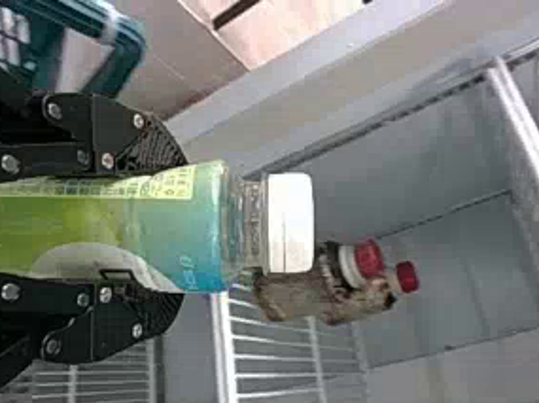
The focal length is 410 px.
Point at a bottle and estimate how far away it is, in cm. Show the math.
Position in the image: (182, 226)
Endpoints: (144, 176), (144, 284)
Size in pixels = 284 − 176 = 108 px
Actual size ≈ 4.0 cm
Depth = focal length × actual size ÷ size in pixels = 410 × 4.0 ÷ 108 = 15.2 cm
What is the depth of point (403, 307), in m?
0.640
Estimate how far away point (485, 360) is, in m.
0.555
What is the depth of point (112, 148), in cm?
14.4
